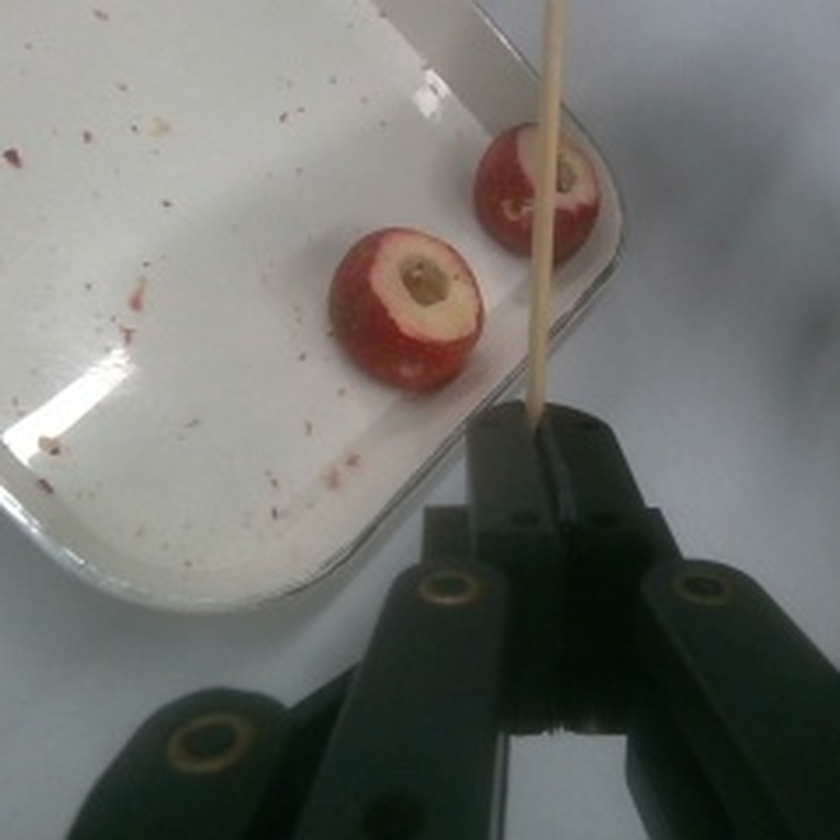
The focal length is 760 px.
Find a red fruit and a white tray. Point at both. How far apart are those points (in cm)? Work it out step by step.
Red fruit: pixel (404, 288), depth ≈ 13.8 cm
White tray: pixel (68, 295), depth ≈ 12.4 cm
Difference across the image ≈ 5.4 cm
Depth difference = 13.8 − 12.4 = 1.4 cm
Distance = √(difference across the image² + depth difference²) = √(5.4² + 1.4²) = 5.6 cm
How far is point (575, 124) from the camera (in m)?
0.185
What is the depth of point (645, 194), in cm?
22.1
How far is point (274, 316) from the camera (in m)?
0.142
